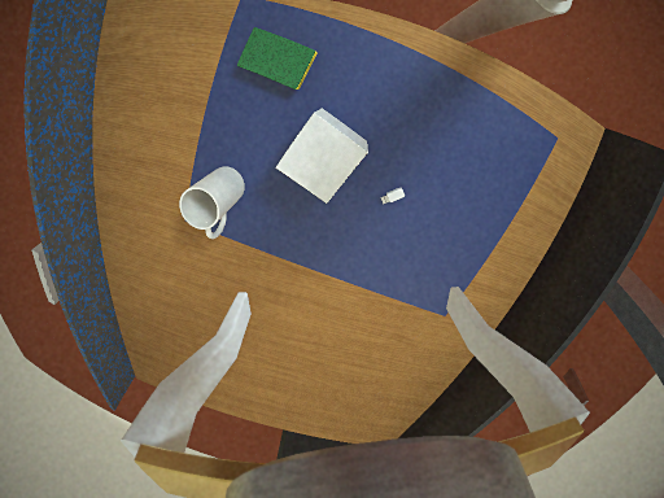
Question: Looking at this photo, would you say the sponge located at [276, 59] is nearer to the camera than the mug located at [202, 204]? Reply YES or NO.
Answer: YES.

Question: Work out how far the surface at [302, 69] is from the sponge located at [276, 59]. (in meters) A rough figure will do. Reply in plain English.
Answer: The segment joining the surface at [302, 69] and the sponge located at [276, 59] has a length of 0.04 metres.

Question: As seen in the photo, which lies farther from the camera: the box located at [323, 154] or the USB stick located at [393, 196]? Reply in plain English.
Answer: Of the box located at [323, 154] and the USB stick located at [393, 196], the one farther from the camera is the USB stick.

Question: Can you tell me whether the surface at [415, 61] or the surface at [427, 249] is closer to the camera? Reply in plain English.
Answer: Measured from the camera, the closer of the surface at [415, 61] and the surface at [427, 249] is the surface at [415, 61].

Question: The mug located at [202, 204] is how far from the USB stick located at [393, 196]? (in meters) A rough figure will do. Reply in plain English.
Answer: The distance of the USB stick located at [393, 196] from the mug located at [202, 204] is about 0.32 metres.

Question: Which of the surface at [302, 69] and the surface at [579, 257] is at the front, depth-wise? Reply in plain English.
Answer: The surface at [302, 69] and the surface at [579, 257] differ in depth, and the closer of them is the surface at [302, 69].

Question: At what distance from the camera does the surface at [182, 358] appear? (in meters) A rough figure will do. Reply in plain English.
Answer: The depth of the surface at [182, 358] is 0.79 metres.

